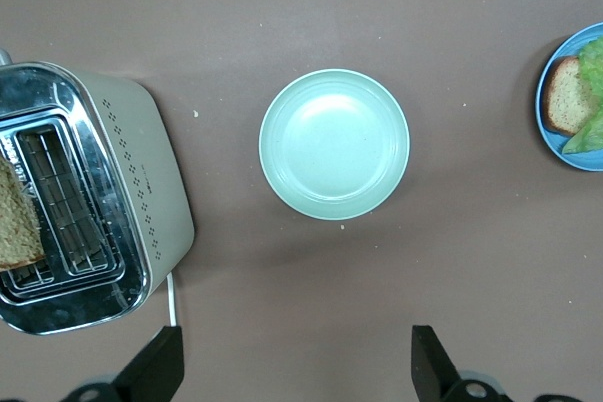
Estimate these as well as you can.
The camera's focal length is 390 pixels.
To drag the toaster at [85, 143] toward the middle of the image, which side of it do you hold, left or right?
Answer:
right
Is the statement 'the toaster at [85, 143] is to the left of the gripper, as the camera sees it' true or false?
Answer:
true
